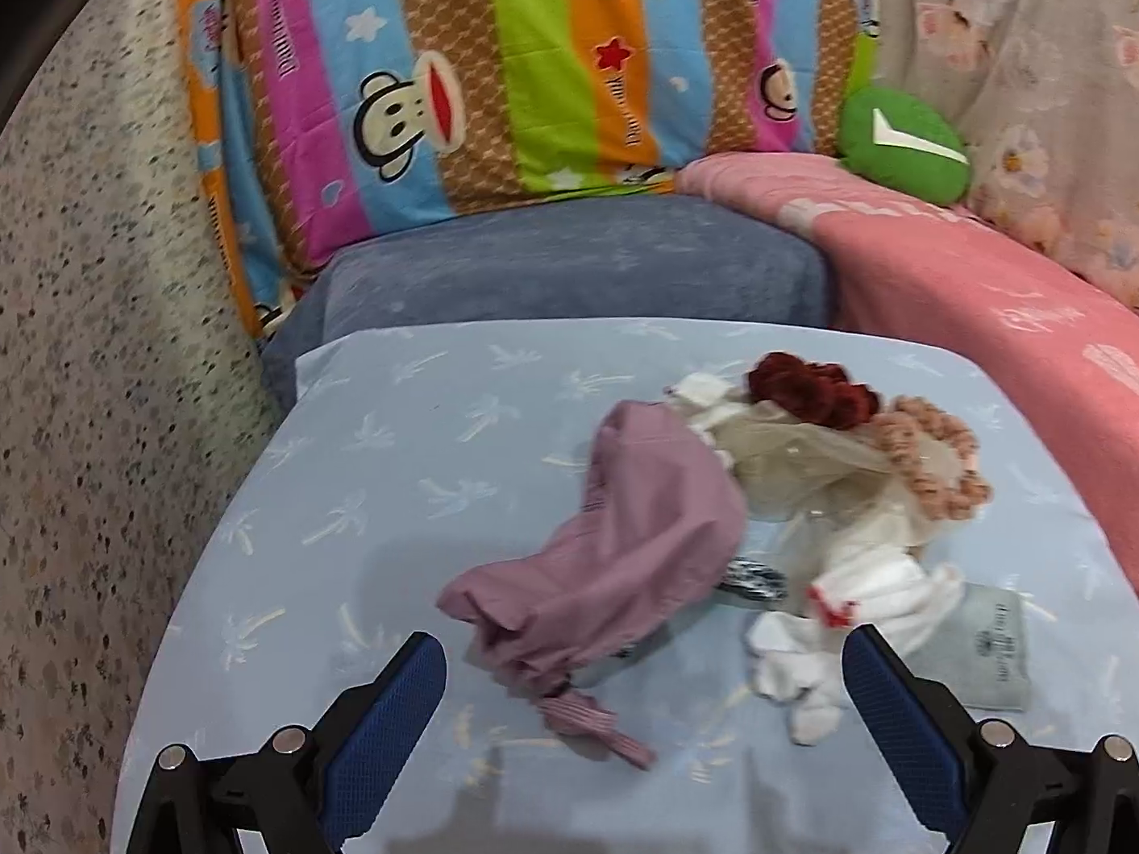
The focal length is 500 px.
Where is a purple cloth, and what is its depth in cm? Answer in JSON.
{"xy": [658, 528], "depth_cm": 18.2}
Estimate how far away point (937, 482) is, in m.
0.22
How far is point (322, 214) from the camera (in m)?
0.57
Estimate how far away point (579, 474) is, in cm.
29.7
